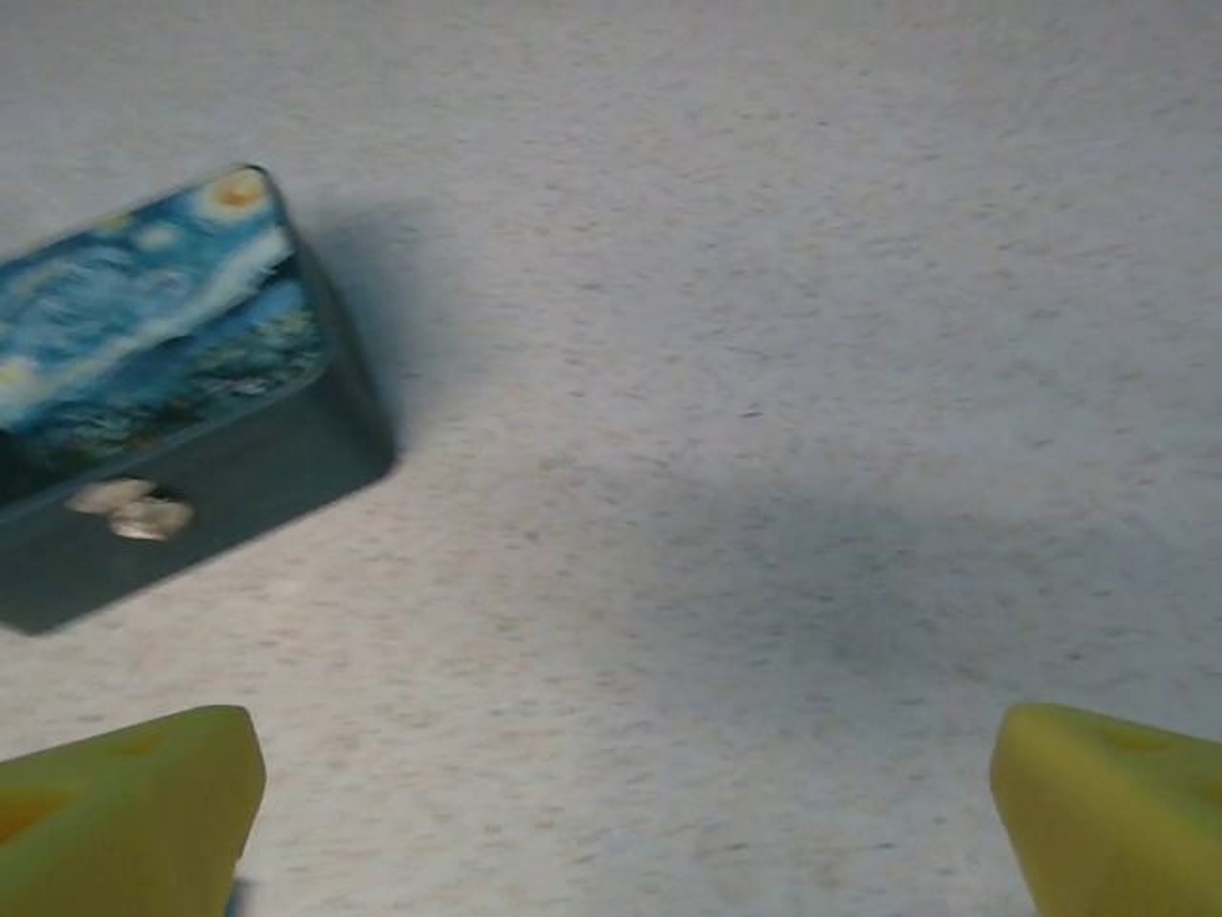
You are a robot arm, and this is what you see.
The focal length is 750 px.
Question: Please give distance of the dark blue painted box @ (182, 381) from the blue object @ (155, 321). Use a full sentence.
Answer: Taking depth into account, the dark blue painted box @ (182, 381) and the blue object @ (155, 321) are 3 centimeters apart.

